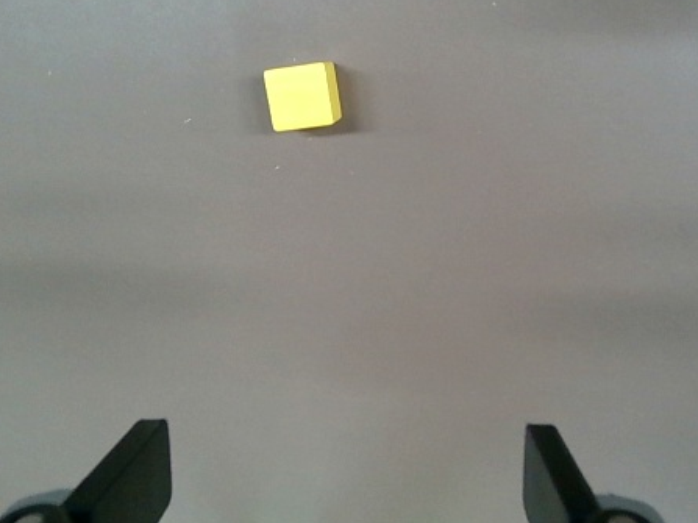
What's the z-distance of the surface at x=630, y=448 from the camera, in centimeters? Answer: 58.6 cm.
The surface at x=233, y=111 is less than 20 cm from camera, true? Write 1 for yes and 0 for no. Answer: 0
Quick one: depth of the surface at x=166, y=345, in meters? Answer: 0.623 m.
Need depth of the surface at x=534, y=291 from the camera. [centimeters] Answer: 54.9 cm.
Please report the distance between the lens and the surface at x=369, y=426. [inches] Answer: 24.4 in.
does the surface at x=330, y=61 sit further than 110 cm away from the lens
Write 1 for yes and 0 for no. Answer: 0
